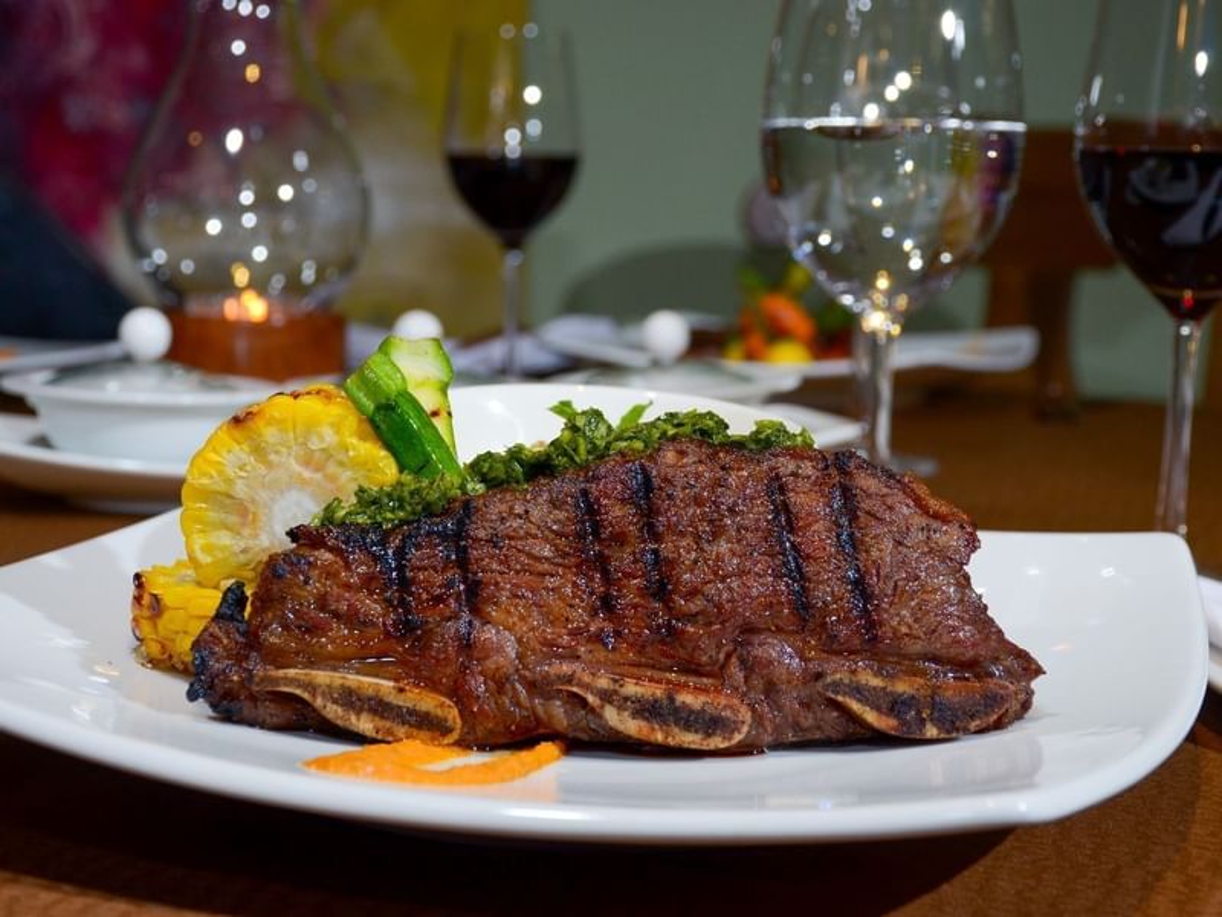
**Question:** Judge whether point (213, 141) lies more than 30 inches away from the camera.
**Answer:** yes

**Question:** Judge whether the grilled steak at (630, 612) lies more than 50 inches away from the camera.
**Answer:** no

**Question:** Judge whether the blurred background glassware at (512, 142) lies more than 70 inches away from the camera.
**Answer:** no

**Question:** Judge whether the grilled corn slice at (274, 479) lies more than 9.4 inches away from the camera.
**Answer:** yes

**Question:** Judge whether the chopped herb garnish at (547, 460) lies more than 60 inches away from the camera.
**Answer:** no

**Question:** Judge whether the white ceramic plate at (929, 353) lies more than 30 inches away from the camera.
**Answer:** yes

